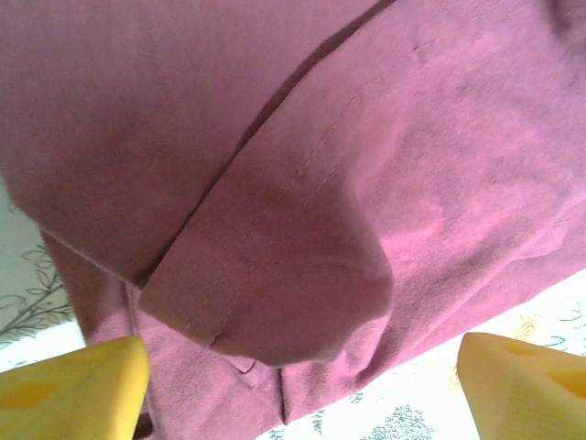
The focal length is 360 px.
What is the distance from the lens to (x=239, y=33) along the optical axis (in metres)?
0.091

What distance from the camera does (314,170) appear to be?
98 mm

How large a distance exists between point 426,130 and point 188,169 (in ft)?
0.247

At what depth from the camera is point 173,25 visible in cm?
8.6

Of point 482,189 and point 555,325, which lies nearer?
point 482,189

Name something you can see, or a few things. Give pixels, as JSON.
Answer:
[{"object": "stitched hem", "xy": [231, 264]}]

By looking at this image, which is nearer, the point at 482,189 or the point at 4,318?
the point at 4,318

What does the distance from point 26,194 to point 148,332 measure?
0.174 ft

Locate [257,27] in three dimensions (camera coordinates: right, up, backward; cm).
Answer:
(-1.0, 5.0, -9.2)

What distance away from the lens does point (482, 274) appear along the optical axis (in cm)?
13.6

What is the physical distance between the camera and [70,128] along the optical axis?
0.273 ft

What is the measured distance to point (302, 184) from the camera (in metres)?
0.096

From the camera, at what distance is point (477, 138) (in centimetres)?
12.0

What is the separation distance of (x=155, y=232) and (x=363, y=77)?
72 millimetres

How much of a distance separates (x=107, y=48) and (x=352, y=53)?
0.062 metres

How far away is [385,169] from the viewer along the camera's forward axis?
111 millimetres

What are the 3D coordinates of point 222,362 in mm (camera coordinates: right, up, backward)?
(-26, -50, -126)

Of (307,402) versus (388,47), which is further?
(307,402)
